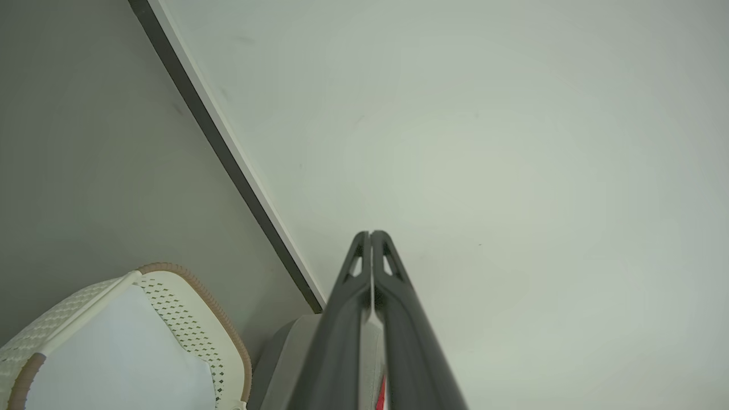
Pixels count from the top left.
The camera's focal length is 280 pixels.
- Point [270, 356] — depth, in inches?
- ~26.4 inches
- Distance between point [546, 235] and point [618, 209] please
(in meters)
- ~0.167 meters
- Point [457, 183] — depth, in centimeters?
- ~65.6 centimeters
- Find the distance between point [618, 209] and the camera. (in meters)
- ~0.640 meters
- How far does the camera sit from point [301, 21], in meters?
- ~0.507 meters
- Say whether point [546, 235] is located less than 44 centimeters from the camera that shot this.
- no
